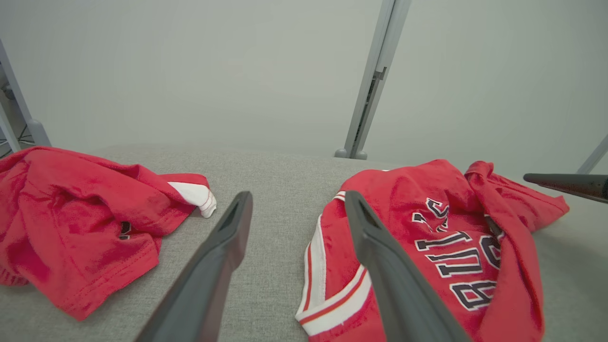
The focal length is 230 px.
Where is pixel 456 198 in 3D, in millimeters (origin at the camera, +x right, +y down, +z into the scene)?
(185, 20, 281)

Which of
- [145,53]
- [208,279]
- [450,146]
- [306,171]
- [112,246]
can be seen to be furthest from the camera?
[450,146]

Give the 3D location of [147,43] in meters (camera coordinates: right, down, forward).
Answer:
(-0.397, -0.349, 0.569)

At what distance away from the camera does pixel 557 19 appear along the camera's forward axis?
592 millimetres

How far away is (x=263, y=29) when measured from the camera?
22.59 inches

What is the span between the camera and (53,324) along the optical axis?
0.484 ft

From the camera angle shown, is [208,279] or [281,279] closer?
[208,279]

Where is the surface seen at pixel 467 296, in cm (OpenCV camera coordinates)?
(14.3, 10.1, 20.2)

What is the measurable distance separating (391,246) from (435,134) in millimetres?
826

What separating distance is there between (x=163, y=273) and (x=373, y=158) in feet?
2.38

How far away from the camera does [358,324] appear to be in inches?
6.49

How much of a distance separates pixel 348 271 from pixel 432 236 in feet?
0.38

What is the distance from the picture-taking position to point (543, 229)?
0.32 m

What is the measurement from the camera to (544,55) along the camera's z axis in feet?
2.12

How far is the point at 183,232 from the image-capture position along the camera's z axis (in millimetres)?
226

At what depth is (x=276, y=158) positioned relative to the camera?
40.8 centimetres

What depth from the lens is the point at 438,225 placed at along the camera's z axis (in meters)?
0.26

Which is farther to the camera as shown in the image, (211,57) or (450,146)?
(450,146)

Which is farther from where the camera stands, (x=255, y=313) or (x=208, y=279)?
(x=255, y=313)

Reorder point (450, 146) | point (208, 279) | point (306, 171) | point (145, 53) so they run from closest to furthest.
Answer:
point (208, 279) < point (306, 171) < point (145, 53) < point (450, 146)

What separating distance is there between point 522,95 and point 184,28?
1005mm

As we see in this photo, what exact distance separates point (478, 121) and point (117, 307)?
0.96 m

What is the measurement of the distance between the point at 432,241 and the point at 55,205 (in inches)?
13.36
